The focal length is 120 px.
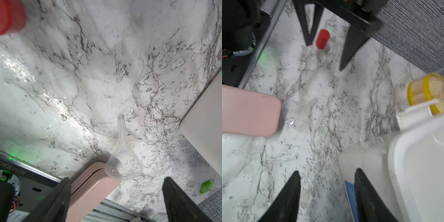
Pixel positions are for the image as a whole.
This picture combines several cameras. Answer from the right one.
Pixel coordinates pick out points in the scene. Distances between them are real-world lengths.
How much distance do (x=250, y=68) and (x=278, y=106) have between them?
106mm

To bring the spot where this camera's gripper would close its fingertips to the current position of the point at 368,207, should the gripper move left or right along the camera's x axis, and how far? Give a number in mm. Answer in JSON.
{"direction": "right", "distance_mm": 25}

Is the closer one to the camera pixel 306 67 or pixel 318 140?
pixel 318 140

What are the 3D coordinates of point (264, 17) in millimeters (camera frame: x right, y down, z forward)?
(-162, -205, 275)

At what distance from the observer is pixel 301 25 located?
7.18 inches

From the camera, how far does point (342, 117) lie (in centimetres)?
31.8

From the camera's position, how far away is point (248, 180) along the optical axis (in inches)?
8.06

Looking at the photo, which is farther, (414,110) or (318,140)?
(318,140)

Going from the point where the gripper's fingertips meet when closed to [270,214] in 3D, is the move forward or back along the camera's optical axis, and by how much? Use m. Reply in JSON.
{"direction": "back", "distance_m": 0.037}

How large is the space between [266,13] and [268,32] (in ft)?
0.145

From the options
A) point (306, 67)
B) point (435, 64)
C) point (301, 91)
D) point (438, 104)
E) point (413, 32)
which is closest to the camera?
point (301, 91)

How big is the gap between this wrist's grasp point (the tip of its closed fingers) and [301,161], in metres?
0.171

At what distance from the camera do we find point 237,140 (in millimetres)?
209

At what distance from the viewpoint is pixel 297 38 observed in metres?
0.311

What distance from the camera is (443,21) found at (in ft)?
1.472

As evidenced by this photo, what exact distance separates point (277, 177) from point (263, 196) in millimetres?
32

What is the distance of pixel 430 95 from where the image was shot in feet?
1.331

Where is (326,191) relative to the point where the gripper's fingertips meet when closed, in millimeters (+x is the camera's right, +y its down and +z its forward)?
(-8, 106, 163)

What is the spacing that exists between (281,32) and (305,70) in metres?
0.108

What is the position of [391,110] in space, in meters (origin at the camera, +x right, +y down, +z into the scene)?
(0.186, -0.003, 0.407)

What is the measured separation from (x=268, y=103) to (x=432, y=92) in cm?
51.1

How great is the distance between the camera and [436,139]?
0.286 m

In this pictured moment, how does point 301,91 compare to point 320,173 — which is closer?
point 320,173

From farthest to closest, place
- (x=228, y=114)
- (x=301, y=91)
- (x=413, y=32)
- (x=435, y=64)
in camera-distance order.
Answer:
(x=435, y=64) > (x=413, y=32) > (x=301, y=91) > (x=228, y=114)

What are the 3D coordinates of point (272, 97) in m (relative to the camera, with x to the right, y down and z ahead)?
(-0.108, -0.023, 0.216)

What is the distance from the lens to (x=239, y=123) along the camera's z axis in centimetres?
19.0

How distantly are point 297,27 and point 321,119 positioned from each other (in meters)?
0.240
